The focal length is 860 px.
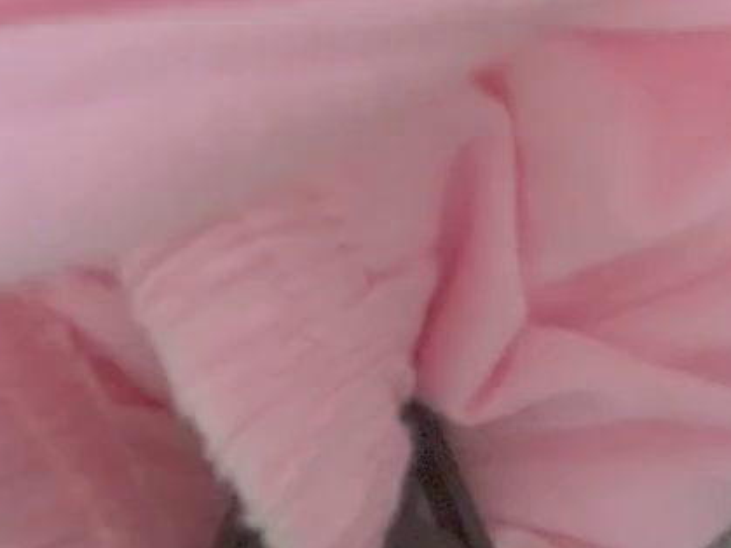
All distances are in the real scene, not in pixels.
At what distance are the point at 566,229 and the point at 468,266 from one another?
0.01m

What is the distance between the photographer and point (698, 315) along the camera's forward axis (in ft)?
0.32

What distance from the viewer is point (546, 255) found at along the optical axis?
9.4cm

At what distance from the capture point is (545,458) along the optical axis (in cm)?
9.2

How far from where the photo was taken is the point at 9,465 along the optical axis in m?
0.08

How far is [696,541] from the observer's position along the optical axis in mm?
92

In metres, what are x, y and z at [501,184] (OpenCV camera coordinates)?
(0.015, -0.010, 0.094)

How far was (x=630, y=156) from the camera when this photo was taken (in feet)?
0.32

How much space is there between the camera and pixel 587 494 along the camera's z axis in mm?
91

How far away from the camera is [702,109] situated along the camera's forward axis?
9.9 cm

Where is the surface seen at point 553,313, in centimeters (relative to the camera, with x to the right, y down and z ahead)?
(2.1, 0.4, 9.5)

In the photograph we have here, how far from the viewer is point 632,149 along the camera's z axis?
9.7cm

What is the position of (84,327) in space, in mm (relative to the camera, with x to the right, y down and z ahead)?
(-28, 5, 86)
